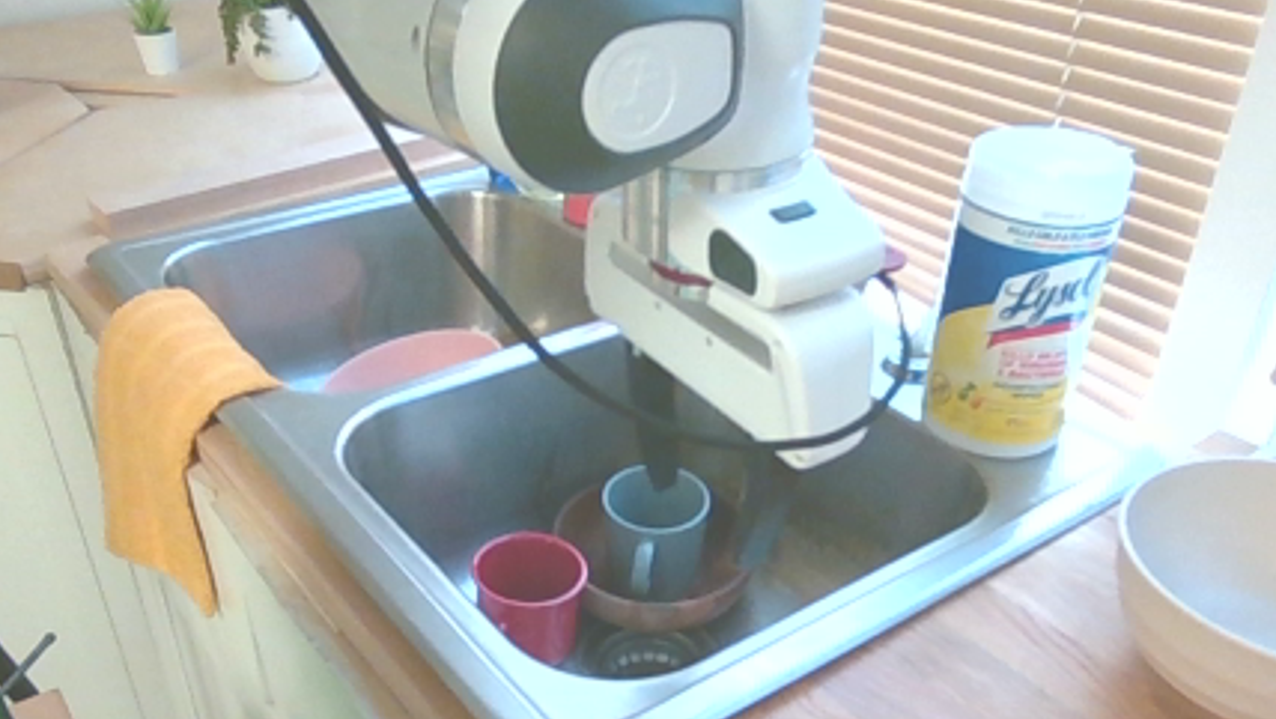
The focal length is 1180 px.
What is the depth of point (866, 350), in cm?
51.4
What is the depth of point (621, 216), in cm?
60.1
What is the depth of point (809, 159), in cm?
51.7
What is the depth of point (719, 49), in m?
0.436
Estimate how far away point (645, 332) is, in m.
0.619
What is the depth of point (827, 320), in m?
0.503
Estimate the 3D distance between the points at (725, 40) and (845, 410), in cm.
16.7
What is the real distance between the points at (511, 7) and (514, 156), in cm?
5.1
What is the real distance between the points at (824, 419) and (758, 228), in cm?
8.8
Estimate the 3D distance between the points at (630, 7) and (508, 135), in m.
0.061
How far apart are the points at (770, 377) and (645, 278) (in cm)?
10.8
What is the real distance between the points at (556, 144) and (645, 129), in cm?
3.5
